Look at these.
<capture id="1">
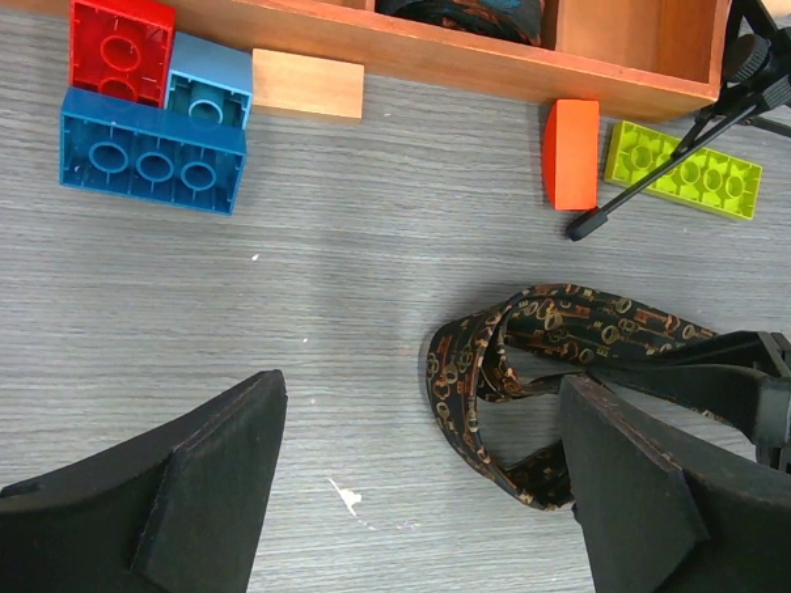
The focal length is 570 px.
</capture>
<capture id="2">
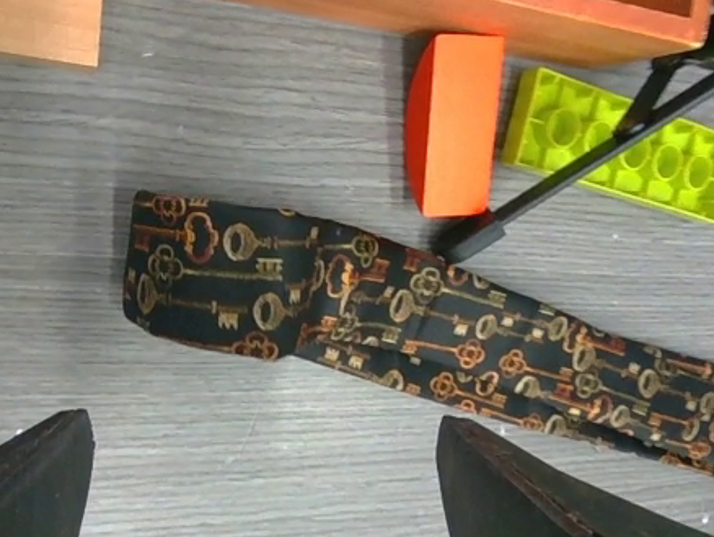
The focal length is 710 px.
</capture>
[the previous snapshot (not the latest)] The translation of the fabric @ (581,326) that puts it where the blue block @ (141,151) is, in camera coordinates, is 19.0 centimeters left, 6.8 centimeters up and 8.4 centimeters back.
